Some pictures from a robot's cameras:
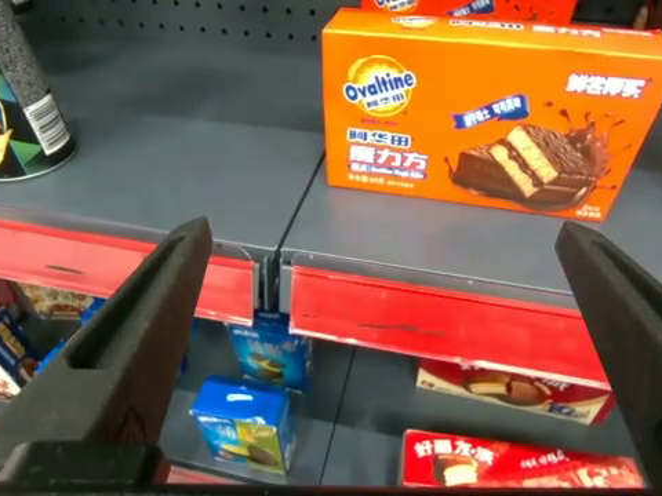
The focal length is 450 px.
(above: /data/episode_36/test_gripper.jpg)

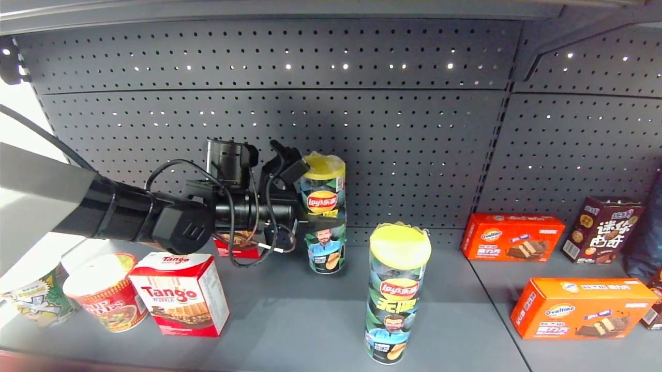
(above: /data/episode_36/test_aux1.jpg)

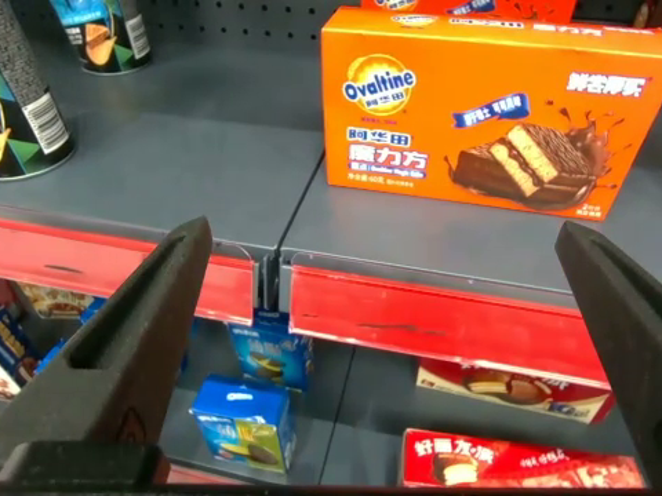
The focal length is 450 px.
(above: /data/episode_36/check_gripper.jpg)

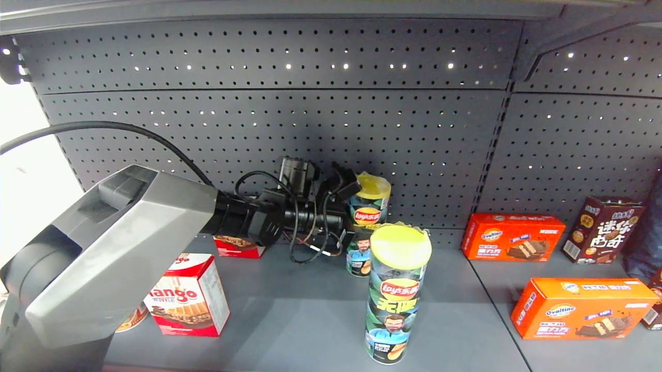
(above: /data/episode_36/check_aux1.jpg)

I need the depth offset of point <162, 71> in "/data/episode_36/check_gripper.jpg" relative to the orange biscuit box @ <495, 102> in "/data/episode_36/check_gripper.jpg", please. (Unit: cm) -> approximately 22.0 cm
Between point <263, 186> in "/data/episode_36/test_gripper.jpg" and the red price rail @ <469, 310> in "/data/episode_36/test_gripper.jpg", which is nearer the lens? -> the red price rail @ <469, 310> in "/data/episode_36/test_gripper.jpg"
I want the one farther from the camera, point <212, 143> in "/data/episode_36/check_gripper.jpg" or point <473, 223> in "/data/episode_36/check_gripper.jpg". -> point <212, 143> in "/data/episode_36/check_gripper.jpg"
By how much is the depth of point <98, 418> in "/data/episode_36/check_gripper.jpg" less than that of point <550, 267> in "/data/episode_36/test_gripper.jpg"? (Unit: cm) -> 17.1 cm
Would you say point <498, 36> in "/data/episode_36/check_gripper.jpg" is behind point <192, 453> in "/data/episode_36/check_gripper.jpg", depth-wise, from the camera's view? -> no
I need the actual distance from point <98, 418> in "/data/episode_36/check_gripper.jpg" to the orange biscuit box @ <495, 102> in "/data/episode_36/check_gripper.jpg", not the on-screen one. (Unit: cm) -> approximately 22.8 cm
